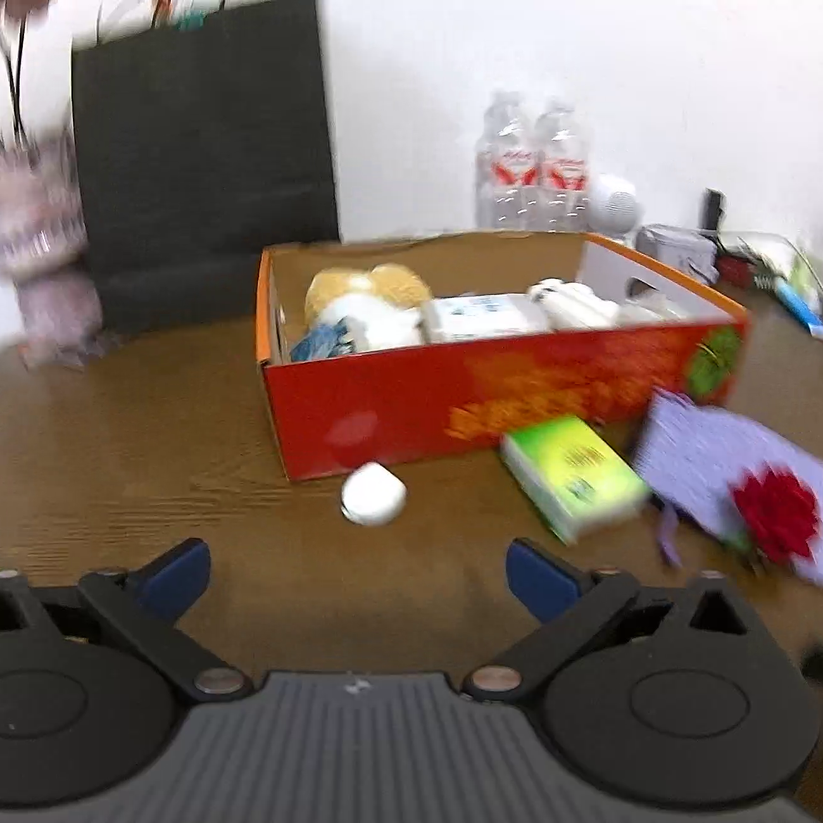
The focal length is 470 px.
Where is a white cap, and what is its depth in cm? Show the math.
Position in the image: (374, 496)
Edge pixels: (352, 521), (391, 473)
Apparent size = √((391 − 352)² + (521 − 473)²) = 62 px
Real size ≈ 2.9 cm
Distance from the camera = focal length × real size ÷ apparent size = 470 × 2.9 ÷ 62 = 22.0 cm
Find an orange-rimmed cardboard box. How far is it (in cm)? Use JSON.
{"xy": [346, 413], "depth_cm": 22.3}
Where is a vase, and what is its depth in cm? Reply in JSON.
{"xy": [30, 195], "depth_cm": 34.3}
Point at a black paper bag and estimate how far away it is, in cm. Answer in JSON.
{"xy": [202, 132], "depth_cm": 35.2}
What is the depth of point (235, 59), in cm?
31.8
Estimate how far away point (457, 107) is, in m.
0.452
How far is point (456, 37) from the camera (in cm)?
40.0
